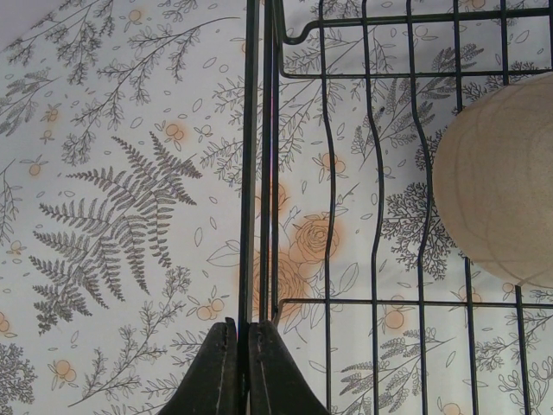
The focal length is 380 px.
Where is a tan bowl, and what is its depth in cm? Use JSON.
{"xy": [517, 159], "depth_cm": 16.2}
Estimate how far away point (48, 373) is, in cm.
25.2
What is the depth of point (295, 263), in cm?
24.1
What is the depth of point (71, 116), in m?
0.272
